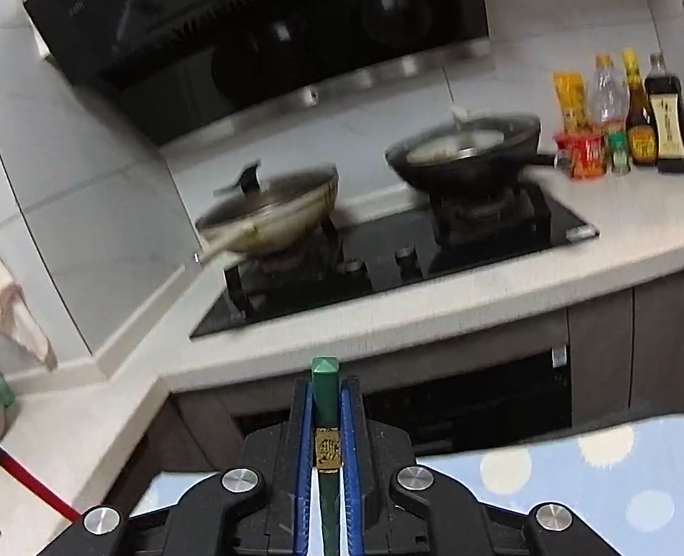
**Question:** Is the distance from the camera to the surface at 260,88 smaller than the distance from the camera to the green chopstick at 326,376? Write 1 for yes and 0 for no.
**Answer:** 0

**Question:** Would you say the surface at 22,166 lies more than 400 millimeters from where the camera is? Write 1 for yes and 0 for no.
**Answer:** 1

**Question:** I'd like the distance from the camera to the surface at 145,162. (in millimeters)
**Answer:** About 1076 millimeters.

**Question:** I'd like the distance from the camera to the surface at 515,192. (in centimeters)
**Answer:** About 87.2 centimeters.

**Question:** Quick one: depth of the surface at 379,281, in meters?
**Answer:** About 0.780 meters.

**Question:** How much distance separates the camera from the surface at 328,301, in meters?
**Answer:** About 0.772 meters.

